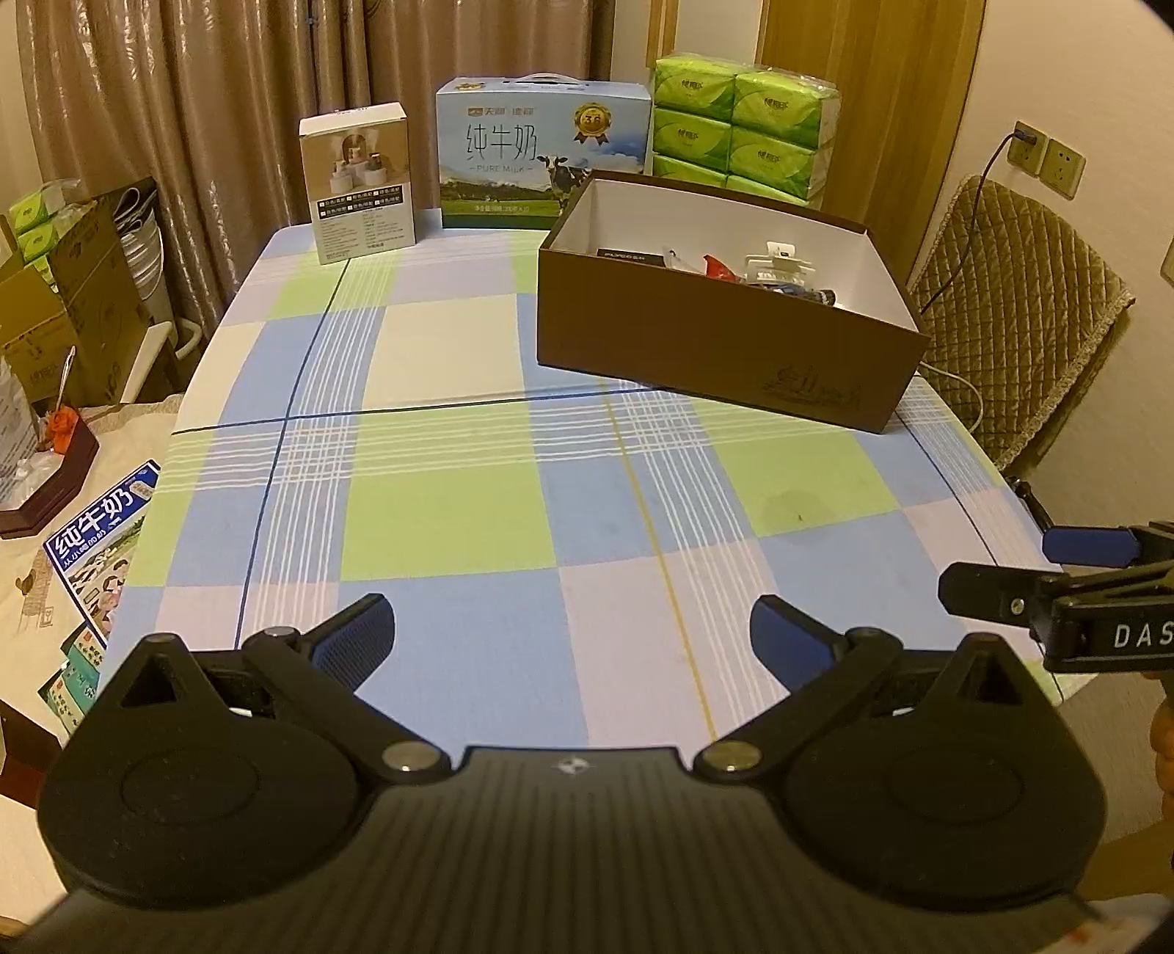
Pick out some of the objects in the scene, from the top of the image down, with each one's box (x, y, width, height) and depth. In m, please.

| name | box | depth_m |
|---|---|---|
| green tissue pack | [653, 54, 92, 68] | 0.635 |
| green tissue pack | [732, 70, 108, 80] | 0.569 |
| blue milk carton box | [437, 74, 214, 155] | 0.621 |
| white brown product box | [299, 103, 116, 161] | 0.546 |
| green tissue pack | [653, 108, 79, 64] | 0.692 |
| green tissue pack | [728, 126, 103, 74] | 0.635 |
| green tissue pack | [652, 153, 75, 35] | 0.767 |
| brown open box | [537, 171, 391, 261] | 0.422 |
| green tissue pack | [726, 175, 96, 33] | 0.713 |
| white plastic object | [120, 322, 55, 82] | 1.096 |

